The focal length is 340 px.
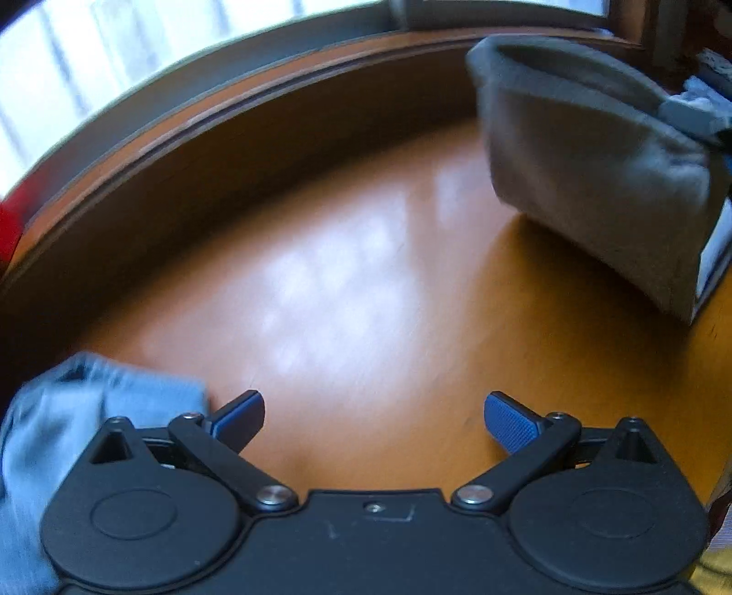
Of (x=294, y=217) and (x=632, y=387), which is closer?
(x=632, y=387)

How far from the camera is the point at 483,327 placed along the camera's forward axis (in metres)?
0.19

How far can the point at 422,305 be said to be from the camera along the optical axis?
200mm

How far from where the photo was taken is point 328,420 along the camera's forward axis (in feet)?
0.55

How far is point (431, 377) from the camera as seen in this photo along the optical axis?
0.17 m

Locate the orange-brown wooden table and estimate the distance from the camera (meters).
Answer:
(348, 284), 0.216 meters

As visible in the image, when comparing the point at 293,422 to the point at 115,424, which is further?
the point at 293,422

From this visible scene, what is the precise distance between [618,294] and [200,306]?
0.944ft

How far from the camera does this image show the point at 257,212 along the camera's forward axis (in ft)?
0.90

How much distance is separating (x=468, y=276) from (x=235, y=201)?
22.1 centimetres

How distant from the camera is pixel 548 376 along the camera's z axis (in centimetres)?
16.4

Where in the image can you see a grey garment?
(590,165)

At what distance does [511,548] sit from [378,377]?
0.14 meters

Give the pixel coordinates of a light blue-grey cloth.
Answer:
(69, 412)

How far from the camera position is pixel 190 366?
0.643 feet

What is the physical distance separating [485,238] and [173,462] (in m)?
0.22

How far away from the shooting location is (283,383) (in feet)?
0.60

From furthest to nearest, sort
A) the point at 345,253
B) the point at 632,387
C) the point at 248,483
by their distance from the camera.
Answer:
the point at 345,253 > the point at 632,387 > the point at 248,483

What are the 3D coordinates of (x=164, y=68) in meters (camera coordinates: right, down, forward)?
(-0.250, -0.294, 0.268)

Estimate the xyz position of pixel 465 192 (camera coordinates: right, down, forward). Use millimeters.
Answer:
(72, -98, 254)
